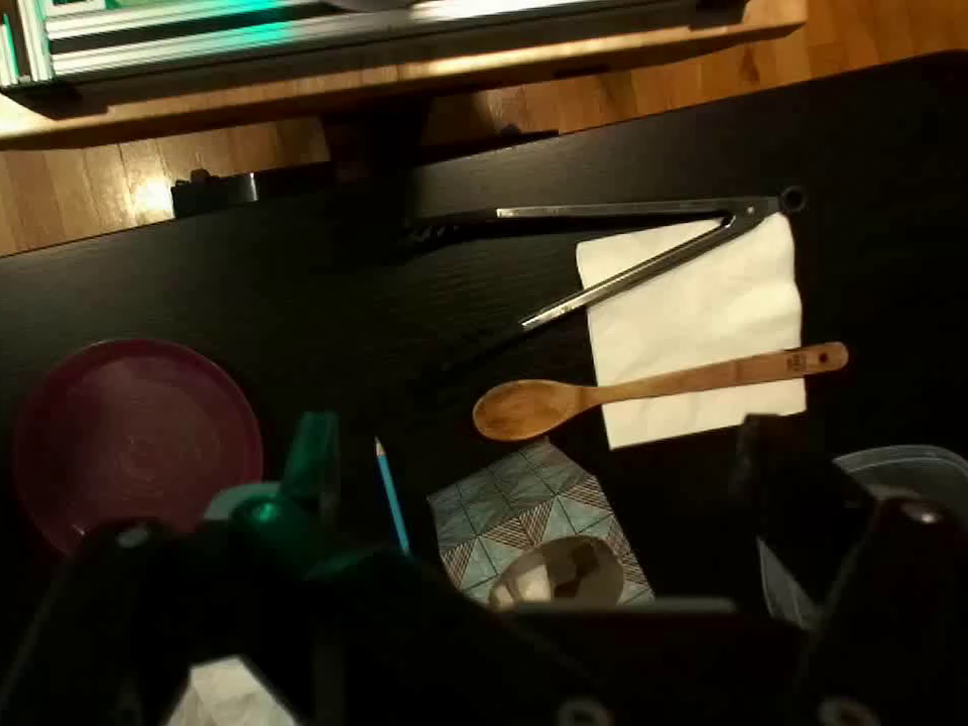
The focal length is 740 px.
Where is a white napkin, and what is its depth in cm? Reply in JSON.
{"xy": [712, 312], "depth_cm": 58.5}
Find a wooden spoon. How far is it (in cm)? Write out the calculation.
Location: (650, 387)
Endpoints: (472, 416), (832, 371)
Apparent span = √((832 − 472)² + (416 − 371)²) = 363 px
Physical span ≈ 28.9 cm
Distance = focal length × physical span ÷ apparent span = 740 × 28.9 ÷ 363 = 58.9 cm
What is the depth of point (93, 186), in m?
1.362
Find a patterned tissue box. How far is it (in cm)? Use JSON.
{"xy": [535, 514], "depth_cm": 52.1}
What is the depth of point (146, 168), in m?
1.361
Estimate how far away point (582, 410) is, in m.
0.588
